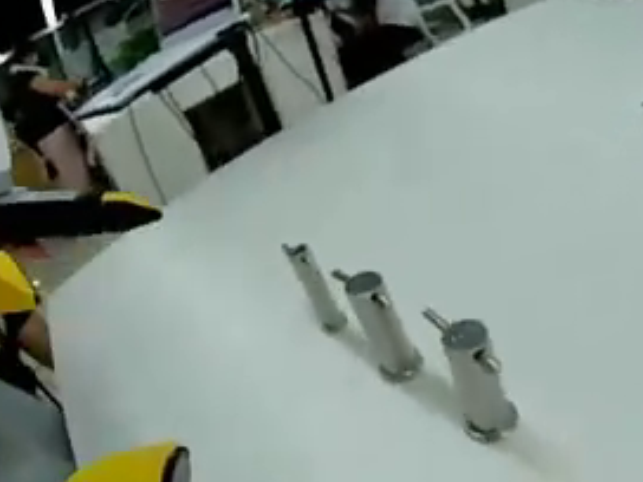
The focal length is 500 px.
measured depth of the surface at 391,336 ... 25.3 centimeters
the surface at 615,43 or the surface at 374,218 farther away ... The surface at 615,43
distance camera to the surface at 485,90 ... 58.8 centimeters
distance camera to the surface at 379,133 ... 59.1 centimeters
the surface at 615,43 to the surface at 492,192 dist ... 42.3 centimeters
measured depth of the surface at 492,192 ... 38.7 centimeters
